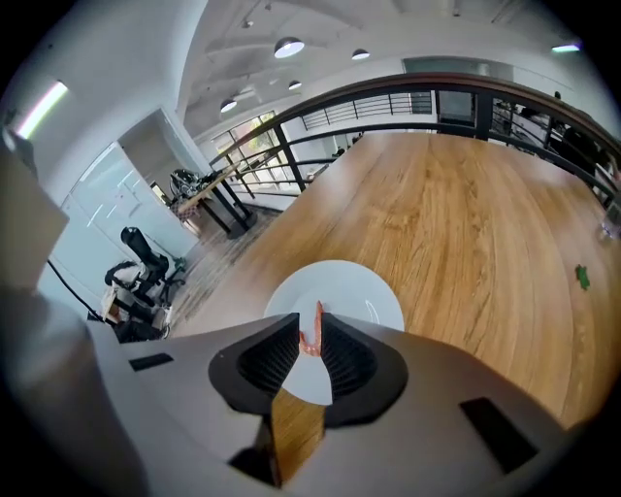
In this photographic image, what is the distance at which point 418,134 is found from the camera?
37.6cm

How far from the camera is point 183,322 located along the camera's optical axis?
3.852 feet

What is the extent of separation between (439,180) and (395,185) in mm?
94

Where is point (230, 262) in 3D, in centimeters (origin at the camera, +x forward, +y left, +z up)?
(147.5, 88.1, -19.2)

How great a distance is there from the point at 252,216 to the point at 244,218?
0.545 ft

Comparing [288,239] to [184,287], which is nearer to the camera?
[288,239]

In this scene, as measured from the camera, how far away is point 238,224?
189.8 centimetres

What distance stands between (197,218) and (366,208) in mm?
4241

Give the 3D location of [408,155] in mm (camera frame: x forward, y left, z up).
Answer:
(311, -255, 236)

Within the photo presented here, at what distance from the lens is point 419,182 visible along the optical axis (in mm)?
236

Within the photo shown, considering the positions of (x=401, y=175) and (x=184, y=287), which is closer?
(x=401, y=175)

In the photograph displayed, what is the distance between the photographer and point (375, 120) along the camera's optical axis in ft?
12.811

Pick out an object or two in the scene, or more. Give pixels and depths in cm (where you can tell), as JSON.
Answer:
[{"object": "shrimp", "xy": [310, 348]}, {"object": "wooden bench", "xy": [467, 224]}, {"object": "white plate", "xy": [361, 290], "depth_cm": 16.3}]

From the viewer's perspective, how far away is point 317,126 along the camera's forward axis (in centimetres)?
528.8

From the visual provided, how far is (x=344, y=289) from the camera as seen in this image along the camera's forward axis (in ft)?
0.566

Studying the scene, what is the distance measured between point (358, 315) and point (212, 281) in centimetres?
170.3

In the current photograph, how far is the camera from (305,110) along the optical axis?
2.260 ft

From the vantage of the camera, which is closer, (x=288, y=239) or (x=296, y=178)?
(x=288, y=239)
